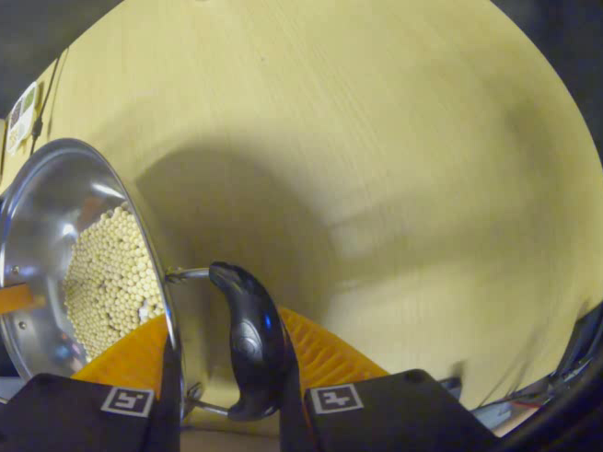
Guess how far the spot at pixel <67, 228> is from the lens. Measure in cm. About 20.7 cm
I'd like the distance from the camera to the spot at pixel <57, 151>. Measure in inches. About 5.8 in
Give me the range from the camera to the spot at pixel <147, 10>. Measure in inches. About 11.9 in
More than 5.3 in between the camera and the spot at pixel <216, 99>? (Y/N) Y
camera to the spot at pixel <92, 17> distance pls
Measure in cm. About 32.7 cm
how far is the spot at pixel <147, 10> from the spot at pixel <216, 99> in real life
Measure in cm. About 28.7 cm
